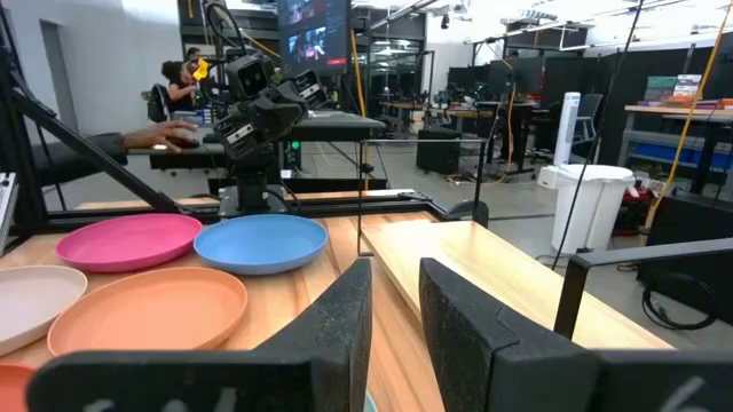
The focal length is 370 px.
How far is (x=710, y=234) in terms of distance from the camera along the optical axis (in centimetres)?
166.5

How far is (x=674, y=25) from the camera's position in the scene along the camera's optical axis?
3647mm

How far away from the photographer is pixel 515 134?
13.561 ft

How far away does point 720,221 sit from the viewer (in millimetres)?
1631

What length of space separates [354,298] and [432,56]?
5.199 m

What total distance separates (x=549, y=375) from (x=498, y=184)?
418.7cm

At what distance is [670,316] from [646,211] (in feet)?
3.660

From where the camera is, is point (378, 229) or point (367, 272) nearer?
point (367, 272)

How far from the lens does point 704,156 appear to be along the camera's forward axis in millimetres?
2509

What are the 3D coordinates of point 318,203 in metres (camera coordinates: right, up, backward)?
(-0.096, 0.011, -0.780)

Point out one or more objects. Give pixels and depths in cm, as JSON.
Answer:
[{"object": "blue plate", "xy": [262, 239], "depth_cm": 60.5}, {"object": "desk", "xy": [326, 127], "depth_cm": 118.0}]

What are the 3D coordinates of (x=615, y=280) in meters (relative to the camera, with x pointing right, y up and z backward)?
(1.436, -0.417, -2.108)

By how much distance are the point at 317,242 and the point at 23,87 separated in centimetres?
52.6

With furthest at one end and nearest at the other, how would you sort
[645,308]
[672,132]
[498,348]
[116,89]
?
[116,89]
[672,132]
[645,308]
[498,348]

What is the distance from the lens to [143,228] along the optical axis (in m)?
0.633

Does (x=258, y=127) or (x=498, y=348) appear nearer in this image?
(x=498, y=348)

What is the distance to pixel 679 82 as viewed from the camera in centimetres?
326.0

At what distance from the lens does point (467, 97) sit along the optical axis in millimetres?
4291
